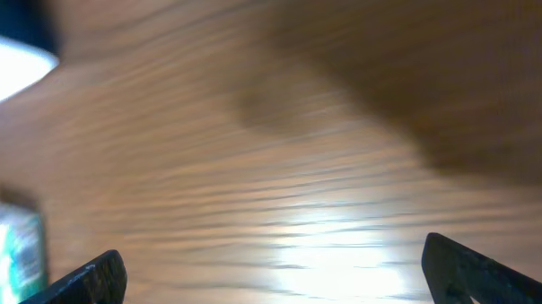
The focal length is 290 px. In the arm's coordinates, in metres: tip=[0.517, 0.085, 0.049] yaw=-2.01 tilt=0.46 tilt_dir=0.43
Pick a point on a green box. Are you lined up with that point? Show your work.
Green box: at (12, 251)
Where the gripper would land: (303, 215)
Gap right in the picture ≈ -0.202 m
Gap up in the picture ≈ -0.044 m
Picture right, in the arm's axes = (cos(yaw), sin(yaw)) = (cos(-2.01), sin(-2.01)) = (-0.425, -0.905)
Picture up, in the arm's axes = (-sin(yaw), cos(yaw)) = (0.905, -0.425)
Move = gap right · picture right + gap up · picture up = -0.202 · (-0.425, -0.905) + (-0.044) · (0.905, -0.425) = (0.046, 0.202) m
Target = tip + move = (0.517, 0.085) + (0.046, 0.202) = (0.563, 0.287) m
Distance to move = √(0.046² + 0.202²) = 0.207 m
Lined up (within 0.02 m)? 0.207 ≥ 0.02, so no
